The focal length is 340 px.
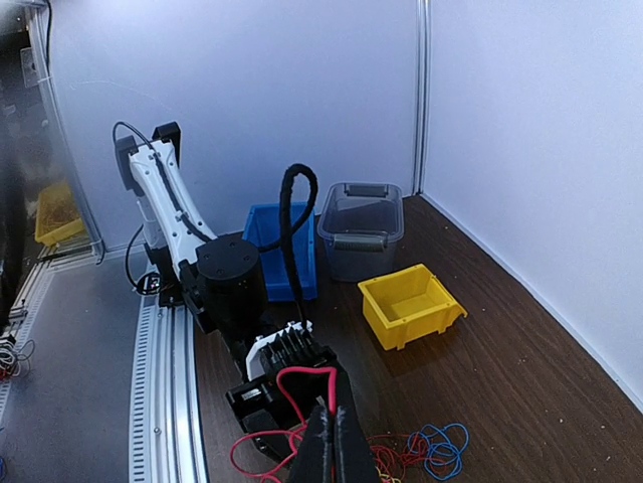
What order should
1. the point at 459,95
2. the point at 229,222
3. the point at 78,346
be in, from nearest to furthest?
the point at 78,346
the point at 459,95
the point at 229,222

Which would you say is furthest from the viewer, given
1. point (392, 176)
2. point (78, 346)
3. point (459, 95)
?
point (392, 176)

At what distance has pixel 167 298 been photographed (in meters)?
0.693

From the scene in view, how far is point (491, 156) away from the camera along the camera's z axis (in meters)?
0.741

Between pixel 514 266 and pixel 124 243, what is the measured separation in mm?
1060

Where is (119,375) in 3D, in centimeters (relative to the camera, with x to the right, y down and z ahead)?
(-39.1, 25.6, 52.5)

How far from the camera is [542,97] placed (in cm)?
54.5

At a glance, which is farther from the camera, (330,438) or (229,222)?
(229,222)

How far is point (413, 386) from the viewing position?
510mm

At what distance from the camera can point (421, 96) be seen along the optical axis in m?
0.936

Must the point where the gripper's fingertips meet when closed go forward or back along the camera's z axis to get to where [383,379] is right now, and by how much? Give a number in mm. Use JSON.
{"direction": "forward", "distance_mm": 434}

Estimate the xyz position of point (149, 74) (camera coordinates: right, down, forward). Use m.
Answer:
(-0.429, -0.397, 0.683)

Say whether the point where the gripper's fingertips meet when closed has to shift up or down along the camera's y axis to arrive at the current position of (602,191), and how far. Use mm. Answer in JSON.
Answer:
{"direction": "up", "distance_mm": 139}

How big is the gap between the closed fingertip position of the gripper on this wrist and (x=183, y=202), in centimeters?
35.9

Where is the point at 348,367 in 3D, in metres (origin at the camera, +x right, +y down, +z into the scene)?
(0.037, 0.218, 0.552)

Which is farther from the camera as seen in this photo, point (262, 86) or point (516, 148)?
point (262, 86)

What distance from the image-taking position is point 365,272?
2.304 feet

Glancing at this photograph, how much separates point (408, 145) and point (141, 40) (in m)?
0.823

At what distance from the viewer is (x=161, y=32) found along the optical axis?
63.9cm

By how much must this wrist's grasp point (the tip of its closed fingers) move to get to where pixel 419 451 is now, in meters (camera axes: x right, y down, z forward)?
(0.132, 0.250, 0.322)

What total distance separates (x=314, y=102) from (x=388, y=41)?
274mm

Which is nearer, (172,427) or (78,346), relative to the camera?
(172,427)

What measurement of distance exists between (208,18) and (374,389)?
0.859m

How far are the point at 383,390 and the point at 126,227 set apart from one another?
0.802 meters

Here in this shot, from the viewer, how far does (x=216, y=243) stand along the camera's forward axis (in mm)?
307

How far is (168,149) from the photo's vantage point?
15.67 inches

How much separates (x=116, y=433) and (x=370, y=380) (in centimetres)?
44.1
